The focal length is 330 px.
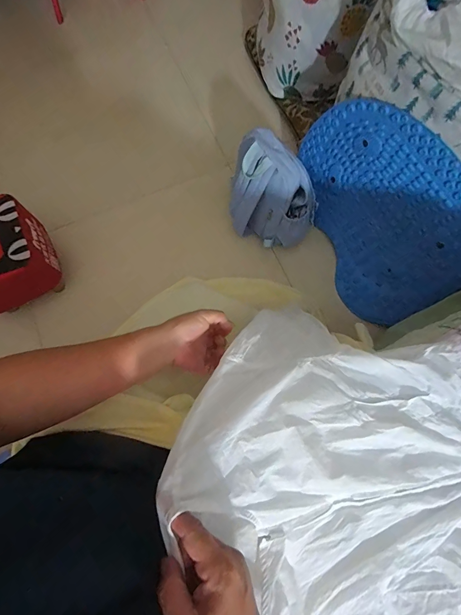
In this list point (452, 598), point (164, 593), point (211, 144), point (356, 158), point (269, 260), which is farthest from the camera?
point (211, 144)

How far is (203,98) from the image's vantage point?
1907 mm

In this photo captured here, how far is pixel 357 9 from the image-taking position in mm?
921

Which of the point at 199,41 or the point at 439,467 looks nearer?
the point at 439,467

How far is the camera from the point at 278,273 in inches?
43.40

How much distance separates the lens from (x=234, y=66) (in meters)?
1.77

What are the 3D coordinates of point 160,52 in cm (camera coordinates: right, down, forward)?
(-36.2, -132.7, 174.4)

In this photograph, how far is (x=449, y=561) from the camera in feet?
1.36

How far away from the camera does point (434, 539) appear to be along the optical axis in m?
0.41

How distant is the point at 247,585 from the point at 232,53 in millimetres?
2138

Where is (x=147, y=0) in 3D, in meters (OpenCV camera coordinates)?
(-0.403, -1.487, 1.631)

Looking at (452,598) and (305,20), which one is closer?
(452,598)

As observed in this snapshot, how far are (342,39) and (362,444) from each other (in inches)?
45.96

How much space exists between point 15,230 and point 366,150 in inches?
38.32

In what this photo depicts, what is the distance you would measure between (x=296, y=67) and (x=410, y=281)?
83.0 cm

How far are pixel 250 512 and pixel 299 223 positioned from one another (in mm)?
810

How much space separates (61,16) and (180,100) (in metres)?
0.65

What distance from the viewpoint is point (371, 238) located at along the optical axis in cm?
99.9

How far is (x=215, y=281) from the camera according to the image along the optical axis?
108.8 cm

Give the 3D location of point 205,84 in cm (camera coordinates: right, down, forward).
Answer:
(-13.8, -124.6, 186.7)

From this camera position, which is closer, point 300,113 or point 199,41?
point 300,113

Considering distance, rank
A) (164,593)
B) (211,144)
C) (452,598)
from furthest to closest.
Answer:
(211,144)
(452,598)
(164,593)

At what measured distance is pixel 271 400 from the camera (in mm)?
392
